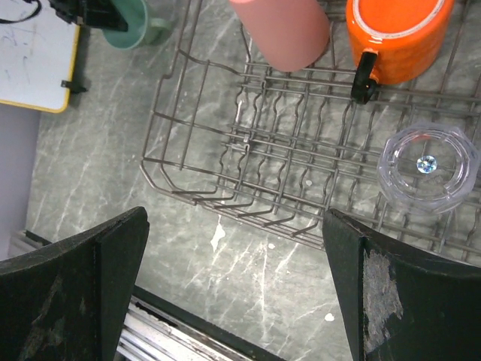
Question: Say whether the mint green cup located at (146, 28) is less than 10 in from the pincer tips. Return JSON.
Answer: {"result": false}

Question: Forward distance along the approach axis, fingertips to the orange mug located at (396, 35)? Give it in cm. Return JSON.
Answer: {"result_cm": 16.2}

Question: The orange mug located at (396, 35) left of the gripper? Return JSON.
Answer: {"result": false}

